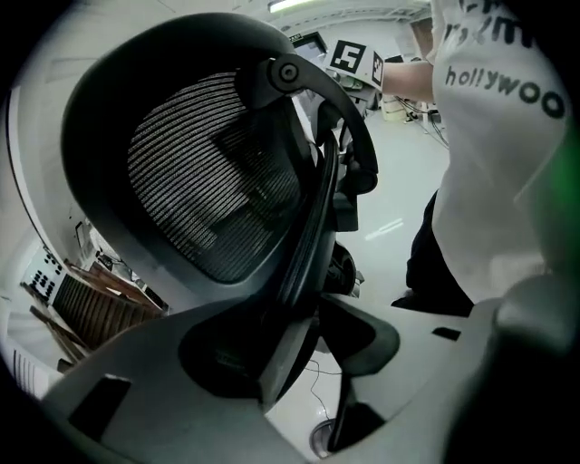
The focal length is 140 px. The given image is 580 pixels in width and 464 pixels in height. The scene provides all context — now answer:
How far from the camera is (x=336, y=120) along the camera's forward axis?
0.221 m

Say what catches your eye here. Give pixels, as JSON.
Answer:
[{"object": "mesh backrest", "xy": [207, 182]}]

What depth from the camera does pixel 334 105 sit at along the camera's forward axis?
0.188m
